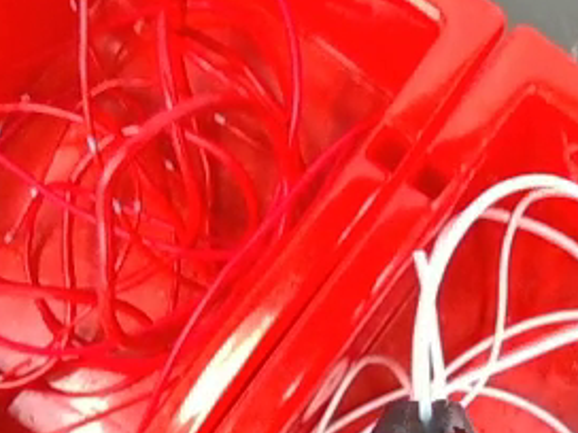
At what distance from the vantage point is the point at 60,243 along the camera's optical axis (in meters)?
0.241

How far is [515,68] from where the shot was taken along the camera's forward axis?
156 millimetres

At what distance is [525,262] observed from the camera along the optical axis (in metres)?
0.223

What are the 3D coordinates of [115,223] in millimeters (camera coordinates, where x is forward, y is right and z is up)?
(232, -45, -3)

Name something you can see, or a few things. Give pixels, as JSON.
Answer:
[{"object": "red cables", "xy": [92, 189]}]

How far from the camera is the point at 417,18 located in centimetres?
16.7

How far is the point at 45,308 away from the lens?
239mm

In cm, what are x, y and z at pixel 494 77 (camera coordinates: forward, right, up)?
(15.6, 3.9, 2.6)

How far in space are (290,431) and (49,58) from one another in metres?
0.137

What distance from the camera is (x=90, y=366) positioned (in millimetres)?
236

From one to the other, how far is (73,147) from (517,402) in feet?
0.464

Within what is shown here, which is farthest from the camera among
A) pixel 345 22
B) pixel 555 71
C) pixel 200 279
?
pixel 200 279

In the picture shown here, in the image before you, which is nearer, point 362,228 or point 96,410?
point 362,228

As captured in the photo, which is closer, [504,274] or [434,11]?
[434,11]

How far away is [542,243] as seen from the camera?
0.730ft

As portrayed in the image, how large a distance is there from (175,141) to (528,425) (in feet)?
0.400

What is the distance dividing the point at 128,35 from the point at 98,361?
0.090 metres

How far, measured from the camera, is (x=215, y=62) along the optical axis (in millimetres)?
235
